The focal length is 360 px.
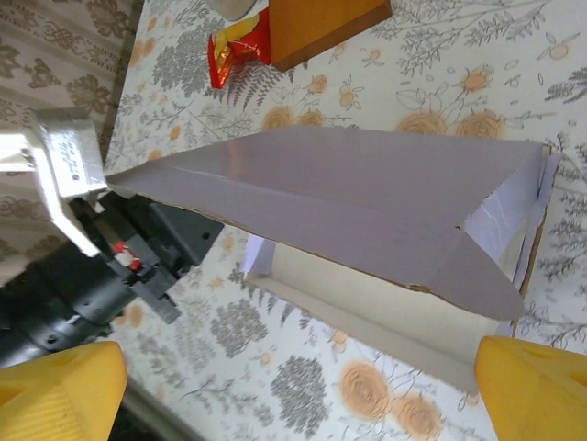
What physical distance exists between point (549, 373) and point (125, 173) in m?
0.220

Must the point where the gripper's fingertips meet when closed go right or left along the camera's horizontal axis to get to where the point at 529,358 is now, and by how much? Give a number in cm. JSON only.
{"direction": "right", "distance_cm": 4.9}

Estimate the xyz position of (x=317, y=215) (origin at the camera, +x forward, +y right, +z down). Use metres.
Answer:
(0.127, 0.008, -0.002)

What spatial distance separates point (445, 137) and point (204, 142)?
289mm

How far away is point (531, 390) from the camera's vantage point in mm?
73

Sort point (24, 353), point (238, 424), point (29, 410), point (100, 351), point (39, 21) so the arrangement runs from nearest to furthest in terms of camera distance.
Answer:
1. point (29, 410)
2. point (100, 351)
3. point (24, 353)
4. point (238, 424)
5. point (39, 21)

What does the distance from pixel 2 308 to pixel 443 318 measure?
26.5 cm

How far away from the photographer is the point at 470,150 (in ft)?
0.640

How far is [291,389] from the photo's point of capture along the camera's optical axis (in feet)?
0.995

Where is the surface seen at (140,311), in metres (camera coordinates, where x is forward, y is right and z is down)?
(0.453, -0.198, 0.116)

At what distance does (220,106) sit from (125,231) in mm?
263

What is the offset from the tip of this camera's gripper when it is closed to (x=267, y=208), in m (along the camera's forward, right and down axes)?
(0.044, -0.012, -0.040)

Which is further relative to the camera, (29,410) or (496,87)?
(496,87)

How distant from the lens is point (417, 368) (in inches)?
9.23

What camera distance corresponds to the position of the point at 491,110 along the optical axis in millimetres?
243

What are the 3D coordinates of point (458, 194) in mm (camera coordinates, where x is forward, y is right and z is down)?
(135, 61, -10)

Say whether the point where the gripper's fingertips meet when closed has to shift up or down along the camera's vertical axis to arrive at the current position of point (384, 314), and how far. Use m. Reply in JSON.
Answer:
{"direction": "down", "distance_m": 0.034}

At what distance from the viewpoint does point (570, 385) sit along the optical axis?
0.066 m

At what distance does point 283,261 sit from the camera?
325 mm

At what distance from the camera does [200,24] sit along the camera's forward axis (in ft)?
1.557

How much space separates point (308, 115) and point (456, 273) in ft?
0.880

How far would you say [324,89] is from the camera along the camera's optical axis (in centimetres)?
33.2

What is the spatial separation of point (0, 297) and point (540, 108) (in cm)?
34.4

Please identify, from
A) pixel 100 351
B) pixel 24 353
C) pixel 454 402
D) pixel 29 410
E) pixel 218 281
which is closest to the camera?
pixel 29 410

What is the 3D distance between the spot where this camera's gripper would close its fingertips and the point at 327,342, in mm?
208

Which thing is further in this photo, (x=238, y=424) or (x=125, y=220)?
(x=238, y=424)

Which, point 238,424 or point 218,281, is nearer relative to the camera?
point 238,424
